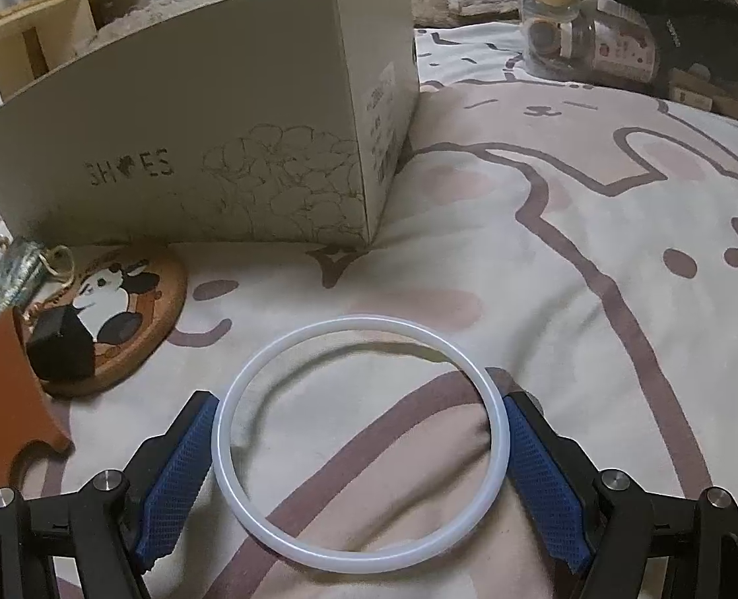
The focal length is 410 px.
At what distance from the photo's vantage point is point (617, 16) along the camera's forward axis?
0.294 m

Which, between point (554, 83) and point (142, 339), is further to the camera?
point (554, 83)

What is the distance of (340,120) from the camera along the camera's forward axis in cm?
14.1

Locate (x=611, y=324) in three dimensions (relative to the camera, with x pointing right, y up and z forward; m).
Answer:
(0.089, -0.010, 0.130)

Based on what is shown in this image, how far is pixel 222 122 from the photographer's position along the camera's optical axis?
147mm

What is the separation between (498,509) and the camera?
93mm

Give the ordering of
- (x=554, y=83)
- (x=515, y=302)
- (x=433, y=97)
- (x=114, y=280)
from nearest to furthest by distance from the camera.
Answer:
(x=515, y=302), (x=114, y=280), (x=433, y=97), (x=554, y=83)

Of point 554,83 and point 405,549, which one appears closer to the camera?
point 405,549

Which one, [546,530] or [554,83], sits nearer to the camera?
[546,530]

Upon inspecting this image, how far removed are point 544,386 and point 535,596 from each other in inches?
2.55

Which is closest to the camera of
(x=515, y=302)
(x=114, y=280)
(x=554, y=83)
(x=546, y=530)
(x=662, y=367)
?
(x=546, y=530)

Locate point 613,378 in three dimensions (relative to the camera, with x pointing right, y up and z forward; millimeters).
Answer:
(80, -26, 115)

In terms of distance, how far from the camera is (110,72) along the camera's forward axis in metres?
0.133

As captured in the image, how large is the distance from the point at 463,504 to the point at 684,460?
70 millimetres

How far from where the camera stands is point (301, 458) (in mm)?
110

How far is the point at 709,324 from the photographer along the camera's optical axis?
0.119 meters

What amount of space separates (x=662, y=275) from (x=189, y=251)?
22.4 centimetres

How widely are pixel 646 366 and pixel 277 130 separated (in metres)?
0.162

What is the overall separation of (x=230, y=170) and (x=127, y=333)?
0.083 m

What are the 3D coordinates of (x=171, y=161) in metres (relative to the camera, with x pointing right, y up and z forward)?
(-0.090, 0.063, 0.164)

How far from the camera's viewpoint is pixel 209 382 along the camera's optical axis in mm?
134

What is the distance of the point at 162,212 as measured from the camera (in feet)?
0.609

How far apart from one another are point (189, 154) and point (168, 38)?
0.177 ft
